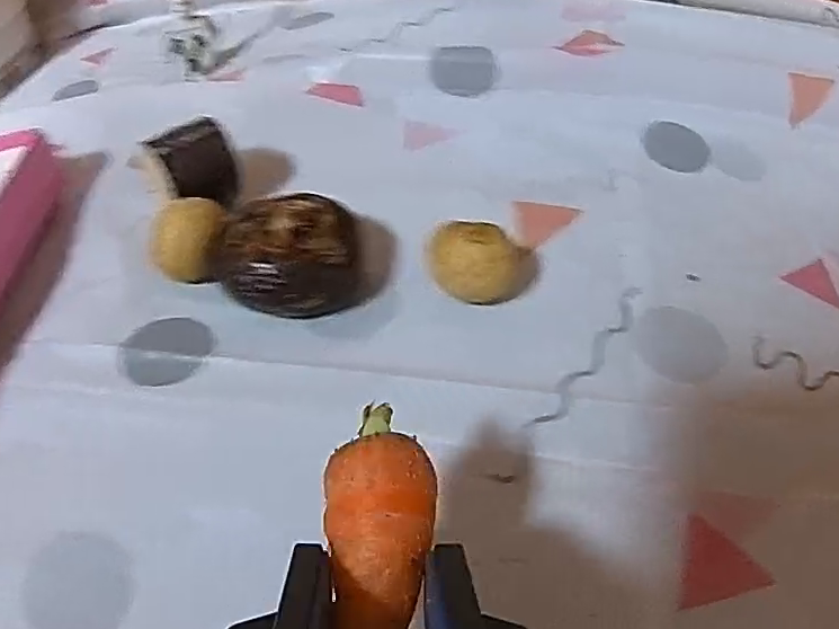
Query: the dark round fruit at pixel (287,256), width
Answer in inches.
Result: I'd put it at 2 inches.
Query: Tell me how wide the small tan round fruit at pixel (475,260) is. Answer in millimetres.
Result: I'd put it at 28 millimetres.
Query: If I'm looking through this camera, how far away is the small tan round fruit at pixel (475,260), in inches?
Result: Around 8 inches.
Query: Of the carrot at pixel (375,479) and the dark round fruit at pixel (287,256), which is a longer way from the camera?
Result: Farther: the dark round fruit
